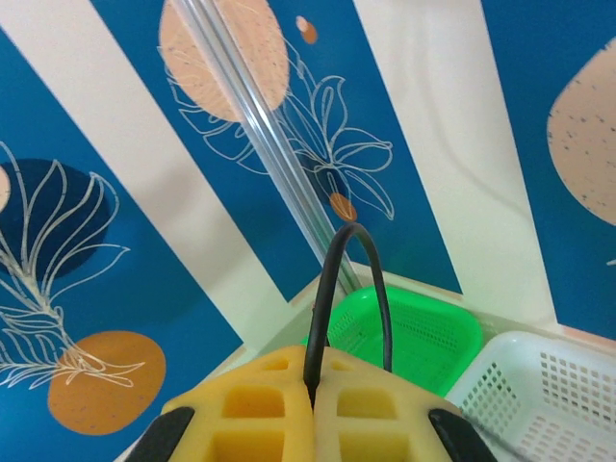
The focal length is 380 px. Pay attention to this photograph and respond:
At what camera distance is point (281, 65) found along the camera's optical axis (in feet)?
1.695

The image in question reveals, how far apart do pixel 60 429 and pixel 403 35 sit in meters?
0.671

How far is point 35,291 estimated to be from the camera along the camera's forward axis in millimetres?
500

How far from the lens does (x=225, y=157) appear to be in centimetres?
61.5

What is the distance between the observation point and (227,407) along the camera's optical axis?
0.222ft

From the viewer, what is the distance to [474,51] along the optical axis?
1.019ft

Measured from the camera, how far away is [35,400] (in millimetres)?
515

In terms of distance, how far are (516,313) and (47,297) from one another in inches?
24.35

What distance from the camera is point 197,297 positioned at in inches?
24.48

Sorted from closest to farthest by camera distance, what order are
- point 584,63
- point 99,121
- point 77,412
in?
1. point 584,63
2. point 99,121
3. point 77,412

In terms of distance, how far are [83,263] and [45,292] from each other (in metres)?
0.058

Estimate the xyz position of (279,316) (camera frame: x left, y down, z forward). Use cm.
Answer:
(5.0, 16.1, 71.5)

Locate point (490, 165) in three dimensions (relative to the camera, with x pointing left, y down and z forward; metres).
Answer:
(-0.180, -0.065, 0.368)

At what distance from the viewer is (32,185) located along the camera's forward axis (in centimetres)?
48.3

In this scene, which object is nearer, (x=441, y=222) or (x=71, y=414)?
(x=441, y=222)

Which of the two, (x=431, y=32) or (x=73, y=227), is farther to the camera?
(x=73, y=227)

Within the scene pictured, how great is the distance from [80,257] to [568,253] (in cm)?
59.1
